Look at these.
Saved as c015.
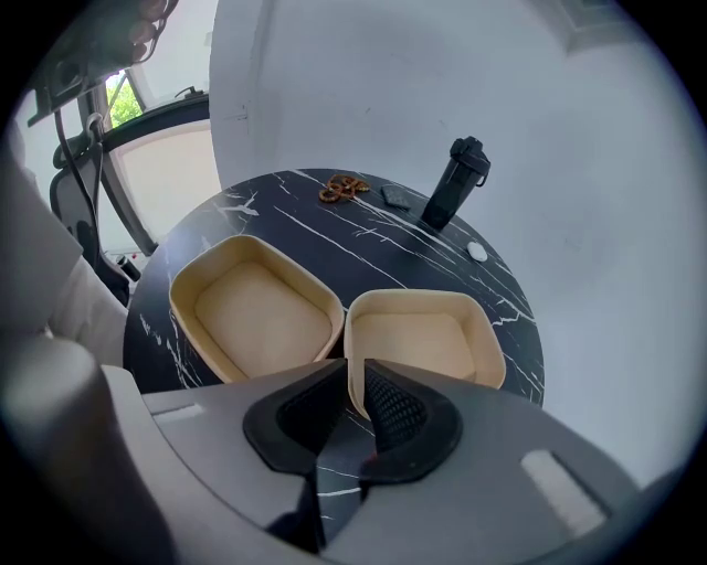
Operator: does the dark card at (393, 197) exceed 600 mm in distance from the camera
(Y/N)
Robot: N
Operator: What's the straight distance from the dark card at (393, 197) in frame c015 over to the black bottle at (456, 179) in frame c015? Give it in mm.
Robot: Best guess: 163 mm.
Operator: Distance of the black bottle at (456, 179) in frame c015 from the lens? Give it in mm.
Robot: Roughly 294 mm.
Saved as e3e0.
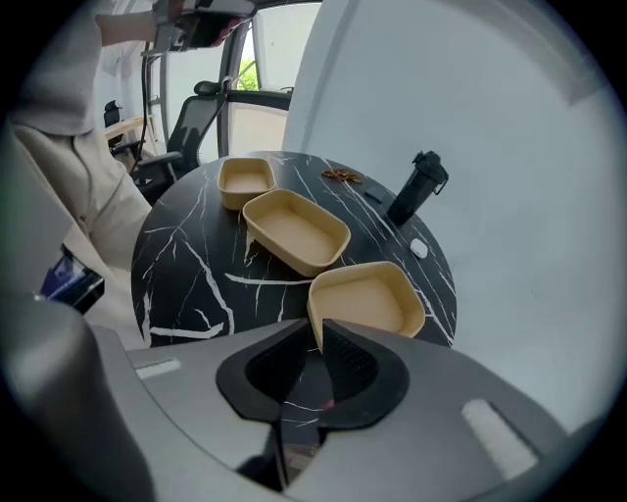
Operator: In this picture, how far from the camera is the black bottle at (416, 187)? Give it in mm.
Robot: The depth is 336 mm.
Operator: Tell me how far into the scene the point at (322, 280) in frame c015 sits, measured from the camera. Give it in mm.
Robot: The point at (322, 280) in frame c015 sits about 220 mm away.
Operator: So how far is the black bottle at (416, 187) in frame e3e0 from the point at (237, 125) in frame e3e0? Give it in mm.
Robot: I'd say 1514 mm.
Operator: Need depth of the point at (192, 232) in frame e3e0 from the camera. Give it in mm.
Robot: Looks like 210 mm.
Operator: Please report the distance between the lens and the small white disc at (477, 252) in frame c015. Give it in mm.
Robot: Estimated at 346 mm.
